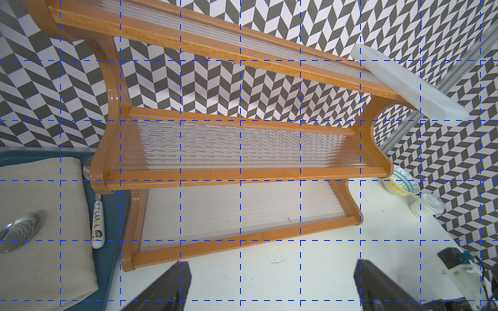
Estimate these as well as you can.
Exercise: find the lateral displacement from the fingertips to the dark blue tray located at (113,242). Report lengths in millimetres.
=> 249mm left.
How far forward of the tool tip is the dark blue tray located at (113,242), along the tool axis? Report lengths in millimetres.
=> 140mm.
